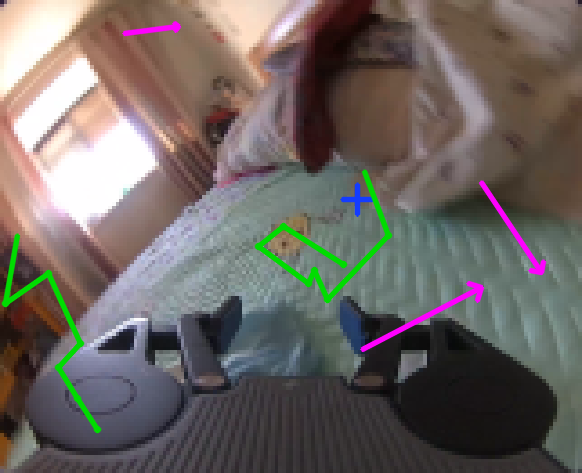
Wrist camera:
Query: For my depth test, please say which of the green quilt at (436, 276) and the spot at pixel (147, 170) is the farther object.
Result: The more distant is the spot at pixel (147, 170).
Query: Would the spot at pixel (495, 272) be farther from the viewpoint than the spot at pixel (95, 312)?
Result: No.
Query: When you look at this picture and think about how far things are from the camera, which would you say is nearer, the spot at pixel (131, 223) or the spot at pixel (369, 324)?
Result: the spot at pixel (369, 324)
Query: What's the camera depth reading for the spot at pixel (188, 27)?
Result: Somewhere near 168.8 cm.
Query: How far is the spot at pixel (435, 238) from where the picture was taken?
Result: Around 19.8 cm.
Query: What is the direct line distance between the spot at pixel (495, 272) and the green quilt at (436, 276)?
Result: Straight line: 4.5 cm.
